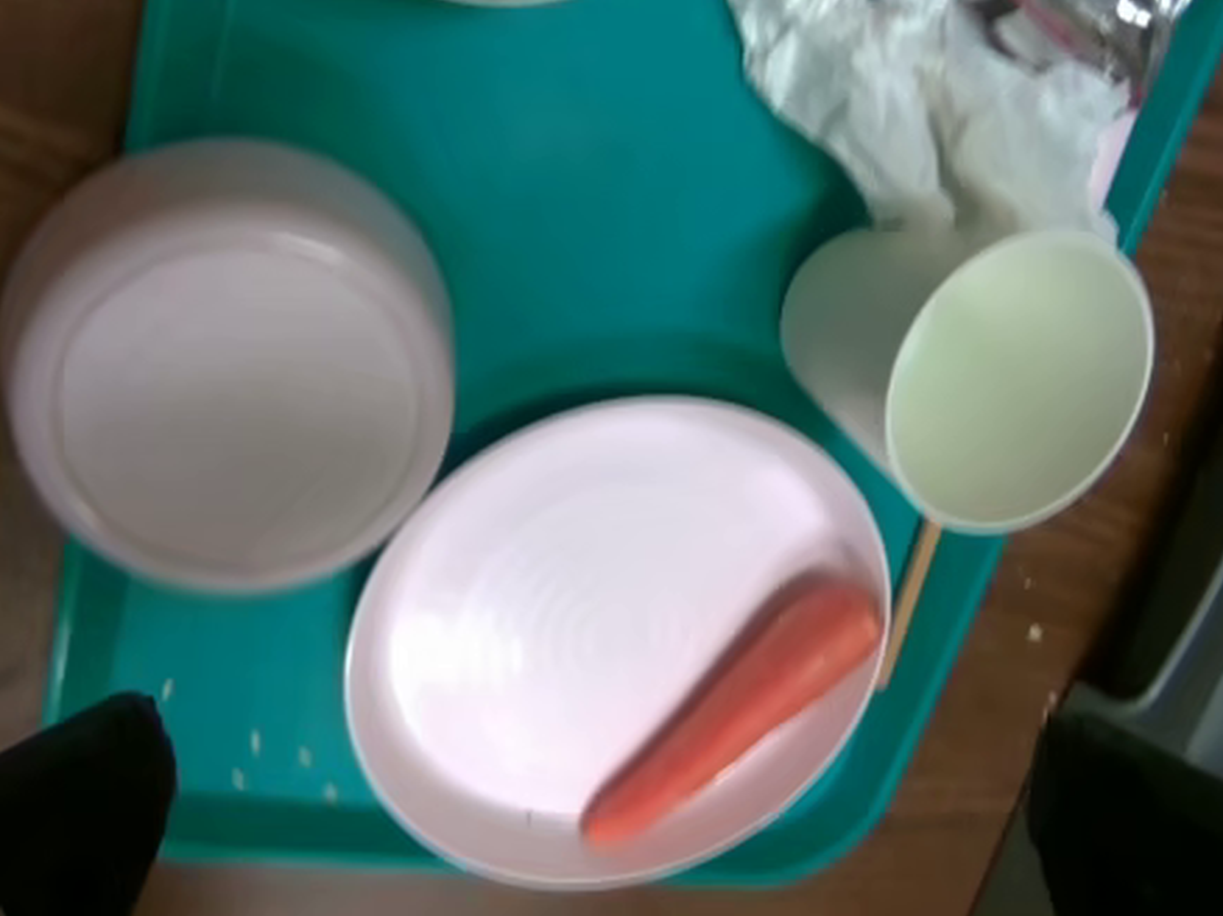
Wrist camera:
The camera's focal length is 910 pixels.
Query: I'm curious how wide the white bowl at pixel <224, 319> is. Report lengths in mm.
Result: Roughly 97 mm.
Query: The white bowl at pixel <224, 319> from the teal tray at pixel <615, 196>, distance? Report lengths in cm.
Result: Roughly 12.0 cm.
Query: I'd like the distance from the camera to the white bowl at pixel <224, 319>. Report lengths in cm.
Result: Roughly 19.9 cm.
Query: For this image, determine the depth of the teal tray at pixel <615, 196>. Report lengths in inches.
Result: Roughly 10.6 in.
